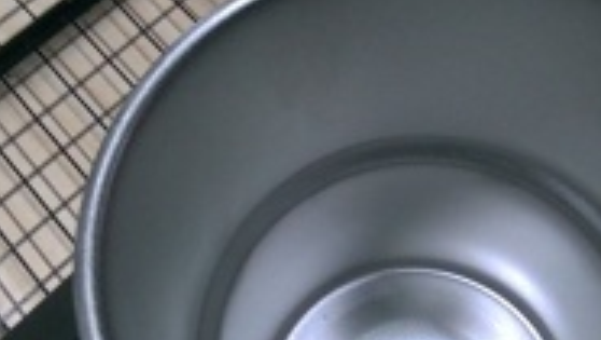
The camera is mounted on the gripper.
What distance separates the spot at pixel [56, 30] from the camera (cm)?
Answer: 22.0 centimeters, roughly.
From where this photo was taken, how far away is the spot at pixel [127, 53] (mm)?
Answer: It's about 215 millimeters away.
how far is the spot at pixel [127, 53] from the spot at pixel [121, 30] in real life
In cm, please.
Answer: That's roughly 0.8 centimeters.
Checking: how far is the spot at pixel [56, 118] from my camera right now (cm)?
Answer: The camera is 20.9 centimeters from the spot at pixel [56, 118].
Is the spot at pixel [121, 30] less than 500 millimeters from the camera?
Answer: yes
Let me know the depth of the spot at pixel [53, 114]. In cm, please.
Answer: Roughly 21.0 centimeters.
